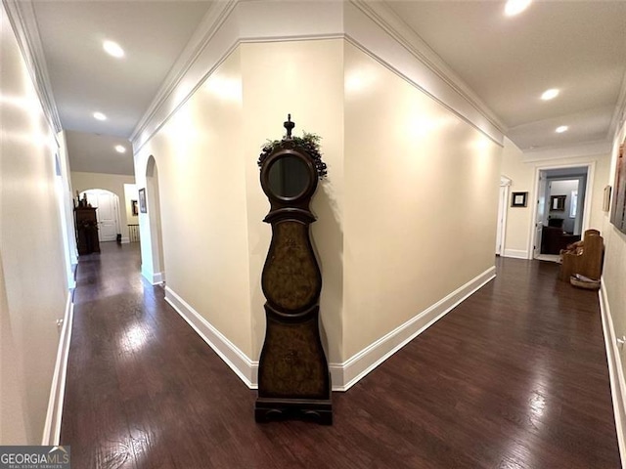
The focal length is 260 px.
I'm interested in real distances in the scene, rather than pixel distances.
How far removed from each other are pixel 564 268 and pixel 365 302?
195 inches

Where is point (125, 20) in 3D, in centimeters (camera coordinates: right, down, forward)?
(-146, -167, 201)

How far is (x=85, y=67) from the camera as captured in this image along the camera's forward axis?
2709mm

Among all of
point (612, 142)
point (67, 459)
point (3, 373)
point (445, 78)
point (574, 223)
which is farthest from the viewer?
point (574, 223)

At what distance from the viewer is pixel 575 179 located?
8.32 metres

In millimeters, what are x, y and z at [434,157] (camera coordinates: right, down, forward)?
(1324, -835, 2807)

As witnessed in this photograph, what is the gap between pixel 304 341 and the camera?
1.69 metres

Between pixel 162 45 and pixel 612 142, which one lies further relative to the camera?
pixel 612 142

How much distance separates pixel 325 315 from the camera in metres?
1.97

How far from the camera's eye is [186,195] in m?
2.90

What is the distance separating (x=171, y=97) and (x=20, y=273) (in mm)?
2459

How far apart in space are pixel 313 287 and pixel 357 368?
94cm

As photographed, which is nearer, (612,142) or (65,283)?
(65,283)

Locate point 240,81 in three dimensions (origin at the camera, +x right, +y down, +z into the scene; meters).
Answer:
(-0.51, -1.07, 1.81)

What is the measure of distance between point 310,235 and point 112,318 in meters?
3.15

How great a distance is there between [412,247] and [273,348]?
1.68 m

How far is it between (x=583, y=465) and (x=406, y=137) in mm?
2435

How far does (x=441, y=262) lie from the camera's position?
10.3 ft

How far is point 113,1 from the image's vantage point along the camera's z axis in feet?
6.00

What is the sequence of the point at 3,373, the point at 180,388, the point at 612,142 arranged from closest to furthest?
the point at 3,373
the point at 180,388
the point at 612,142

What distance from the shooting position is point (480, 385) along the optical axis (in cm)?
201

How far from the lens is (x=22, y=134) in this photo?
1.64 meters
